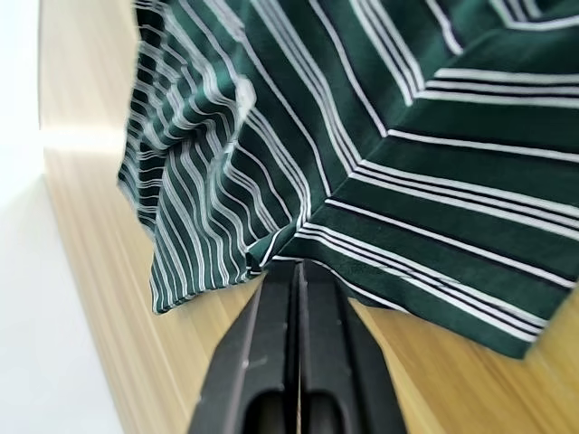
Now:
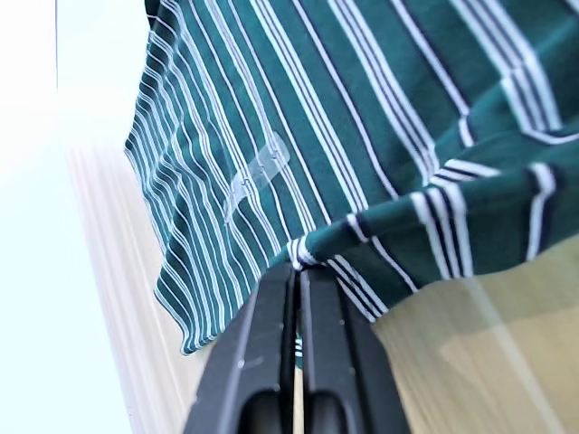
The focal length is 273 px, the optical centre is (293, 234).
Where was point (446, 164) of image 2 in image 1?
moved
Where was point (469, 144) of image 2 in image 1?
moved
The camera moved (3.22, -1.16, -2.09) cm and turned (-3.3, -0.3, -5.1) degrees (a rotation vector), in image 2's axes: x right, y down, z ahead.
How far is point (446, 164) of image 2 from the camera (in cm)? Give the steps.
Same point in image 1: it moved, so can't triangulate
Estimated depth ≈ 9.3 cm
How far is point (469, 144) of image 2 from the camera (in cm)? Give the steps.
Same point in image 1: it moved, so can't triangulate
Estimated depth ≈ 9.0 cm
